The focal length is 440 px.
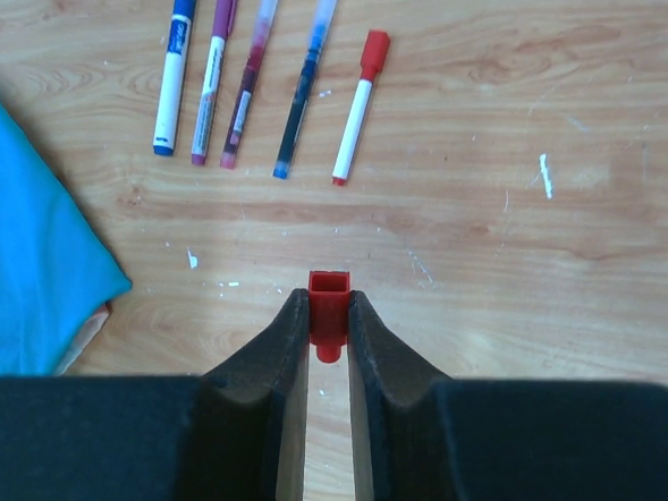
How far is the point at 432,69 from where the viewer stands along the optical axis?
0.928 ft

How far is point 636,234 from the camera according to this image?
0.776 ft

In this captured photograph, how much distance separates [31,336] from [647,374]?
42.3 cm

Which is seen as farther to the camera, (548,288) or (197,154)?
(197,154)

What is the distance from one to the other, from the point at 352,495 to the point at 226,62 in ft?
1.064

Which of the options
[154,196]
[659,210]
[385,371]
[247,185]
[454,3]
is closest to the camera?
[385,371]

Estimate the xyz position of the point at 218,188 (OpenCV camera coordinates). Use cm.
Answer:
(-8.8, -4.7, 33.6)

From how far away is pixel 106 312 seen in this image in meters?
0.359

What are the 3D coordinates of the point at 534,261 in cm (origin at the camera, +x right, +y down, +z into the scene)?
(11.6, 0.6, 25.4)

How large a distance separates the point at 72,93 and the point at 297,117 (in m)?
0.244

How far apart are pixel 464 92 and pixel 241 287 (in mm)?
202

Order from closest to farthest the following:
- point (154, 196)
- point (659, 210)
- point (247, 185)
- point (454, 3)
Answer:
point (659, 210), point (454, 3), point (247, 185), point (154, 196)

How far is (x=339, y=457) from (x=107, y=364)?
0.210 meters

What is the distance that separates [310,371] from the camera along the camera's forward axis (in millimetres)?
299

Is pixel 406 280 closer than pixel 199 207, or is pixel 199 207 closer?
pixel 406 280

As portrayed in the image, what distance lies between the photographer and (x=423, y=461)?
0.041 metres

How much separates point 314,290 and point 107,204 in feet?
1.009

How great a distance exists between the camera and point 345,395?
289 millimetres

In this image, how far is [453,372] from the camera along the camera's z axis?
0.873 feet

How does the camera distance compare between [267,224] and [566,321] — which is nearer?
[566,321]

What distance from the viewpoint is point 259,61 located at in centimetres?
32.7

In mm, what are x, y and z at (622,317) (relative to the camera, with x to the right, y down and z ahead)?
(155, 36, 236)

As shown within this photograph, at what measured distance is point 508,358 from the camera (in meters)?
0.255
